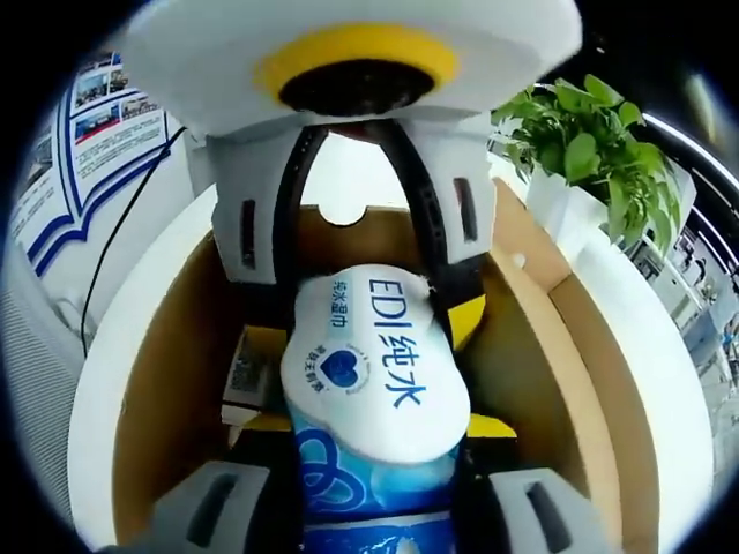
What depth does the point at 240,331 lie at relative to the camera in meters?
0.143

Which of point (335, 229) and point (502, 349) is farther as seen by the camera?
point (335, 229)

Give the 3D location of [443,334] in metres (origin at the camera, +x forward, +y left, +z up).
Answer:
(0.114, -0.031, -0.017)

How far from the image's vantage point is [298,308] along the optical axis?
11.3 cm

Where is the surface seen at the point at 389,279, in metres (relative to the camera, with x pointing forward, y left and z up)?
(0.134, -0.005, 0.011)

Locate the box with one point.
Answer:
(173, 368)

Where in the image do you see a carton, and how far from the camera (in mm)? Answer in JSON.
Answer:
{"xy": [252, 368], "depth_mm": 120}

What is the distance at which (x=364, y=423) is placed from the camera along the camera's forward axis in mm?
76

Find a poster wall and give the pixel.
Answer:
(92, 139)

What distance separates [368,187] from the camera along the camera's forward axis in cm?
39.6

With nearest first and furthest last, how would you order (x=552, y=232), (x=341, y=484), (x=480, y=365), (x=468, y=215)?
(x=341, y=484)
(x=468, y=215)
(x=480, y=365)
(x=552, y=232)

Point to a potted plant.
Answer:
(589, 150)

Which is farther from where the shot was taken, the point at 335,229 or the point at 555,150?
the point at 555,150

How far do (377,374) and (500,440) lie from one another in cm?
5.5

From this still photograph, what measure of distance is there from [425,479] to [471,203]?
0.338 ft

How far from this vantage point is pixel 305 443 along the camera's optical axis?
73mm

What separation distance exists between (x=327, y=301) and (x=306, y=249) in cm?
4.8

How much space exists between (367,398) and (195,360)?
85mm

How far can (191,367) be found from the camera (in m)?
0.086

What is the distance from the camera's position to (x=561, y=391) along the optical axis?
0.065m

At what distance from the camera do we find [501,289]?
0.350 feet
